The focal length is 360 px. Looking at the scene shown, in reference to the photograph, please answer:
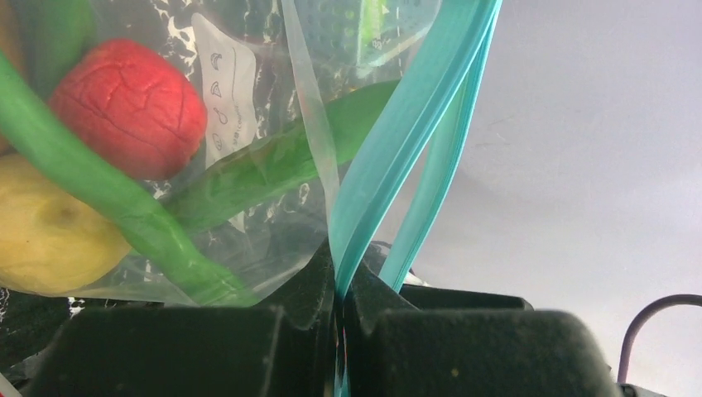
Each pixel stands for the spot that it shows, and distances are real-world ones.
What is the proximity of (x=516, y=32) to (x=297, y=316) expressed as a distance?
71.7 centimetres

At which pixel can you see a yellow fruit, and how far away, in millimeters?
(41, 240), 181 millimeters

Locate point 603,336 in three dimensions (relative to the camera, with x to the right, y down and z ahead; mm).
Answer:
(532, 275, 725)

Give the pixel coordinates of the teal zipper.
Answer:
(414, 123)

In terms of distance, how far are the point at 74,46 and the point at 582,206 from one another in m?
0.77

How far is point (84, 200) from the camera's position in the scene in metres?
0.18

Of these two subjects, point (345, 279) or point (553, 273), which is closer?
point (345, 279)

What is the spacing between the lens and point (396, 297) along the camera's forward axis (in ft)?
0.28

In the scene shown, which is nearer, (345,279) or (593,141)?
(345,279)

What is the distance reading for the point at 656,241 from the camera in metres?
0.63

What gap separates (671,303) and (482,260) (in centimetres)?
33.2

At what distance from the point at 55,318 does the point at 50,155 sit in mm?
176

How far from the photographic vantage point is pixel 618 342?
715 millimetres

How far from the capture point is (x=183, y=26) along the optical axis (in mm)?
268

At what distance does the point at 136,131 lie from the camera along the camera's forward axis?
19.7cm

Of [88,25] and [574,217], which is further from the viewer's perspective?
[574,217]

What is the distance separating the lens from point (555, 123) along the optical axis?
25.43 inches

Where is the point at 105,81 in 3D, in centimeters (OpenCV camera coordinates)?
(-13.0, -6.5, 19.2)

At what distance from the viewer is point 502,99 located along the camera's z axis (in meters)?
0.67
